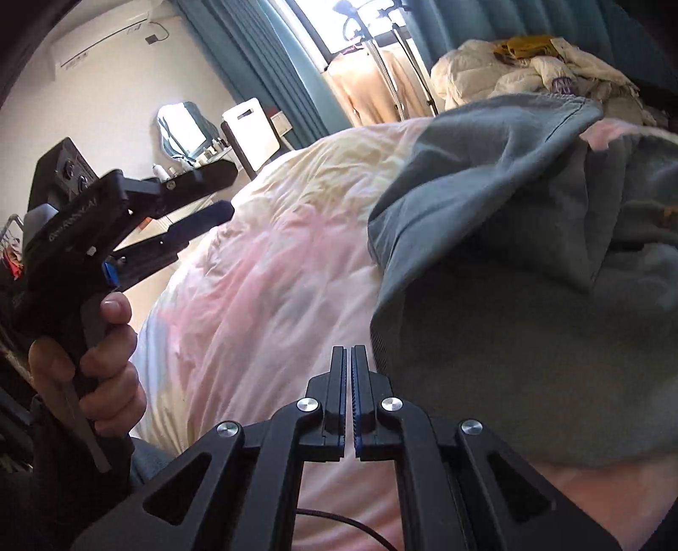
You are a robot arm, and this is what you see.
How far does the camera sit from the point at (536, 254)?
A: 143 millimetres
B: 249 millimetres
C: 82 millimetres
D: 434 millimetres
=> A
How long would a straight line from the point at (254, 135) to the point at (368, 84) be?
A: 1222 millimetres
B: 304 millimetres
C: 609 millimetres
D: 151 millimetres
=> C
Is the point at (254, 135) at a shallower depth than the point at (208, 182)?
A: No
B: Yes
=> A
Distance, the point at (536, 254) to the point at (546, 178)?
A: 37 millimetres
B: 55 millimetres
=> B
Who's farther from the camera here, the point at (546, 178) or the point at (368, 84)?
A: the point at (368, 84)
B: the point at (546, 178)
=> A
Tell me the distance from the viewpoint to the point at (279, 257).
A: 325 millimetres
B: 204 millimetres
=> A
